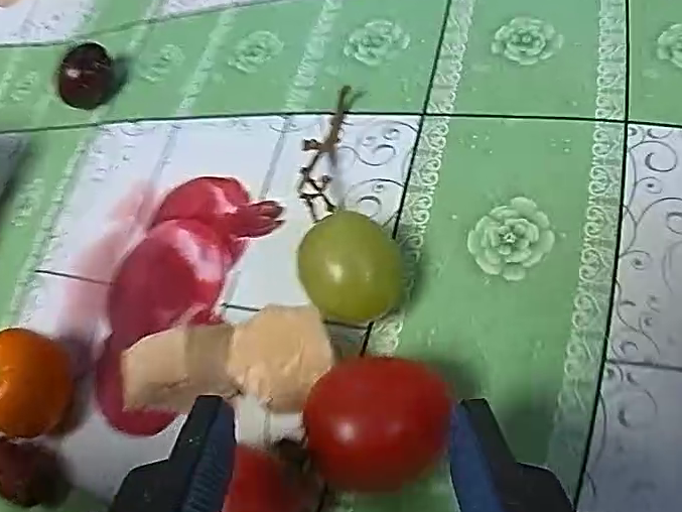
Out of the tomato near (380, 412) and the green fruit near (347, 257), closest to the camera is the tomato.
